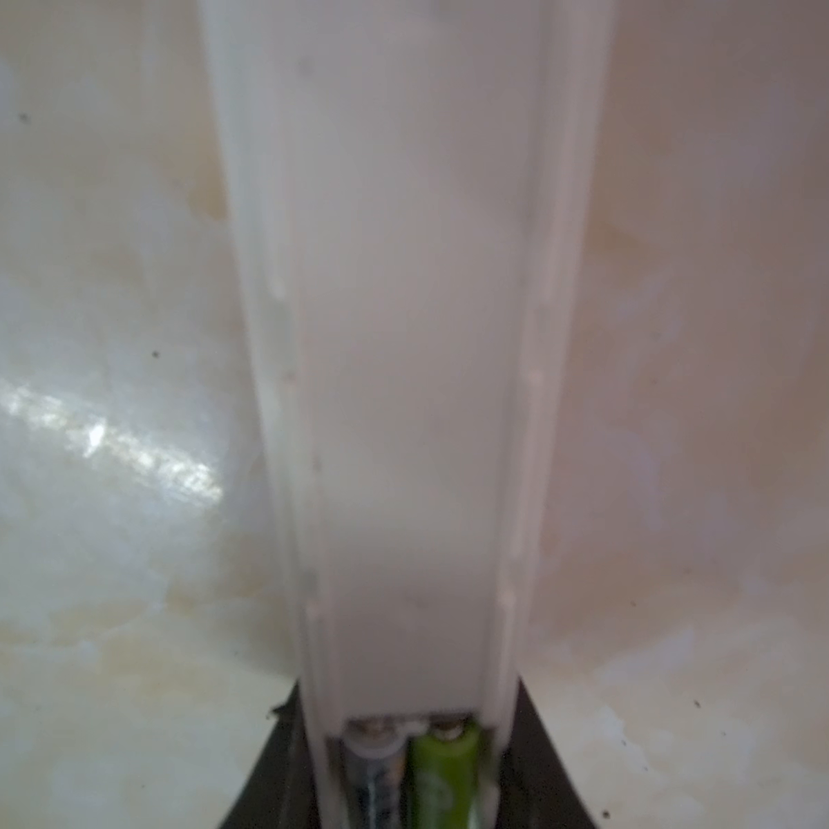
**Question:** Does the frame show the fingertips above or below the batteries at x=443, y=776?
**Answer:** above

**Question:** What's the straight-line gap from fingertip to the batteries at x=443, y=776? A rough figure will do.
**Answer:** around 3 cm

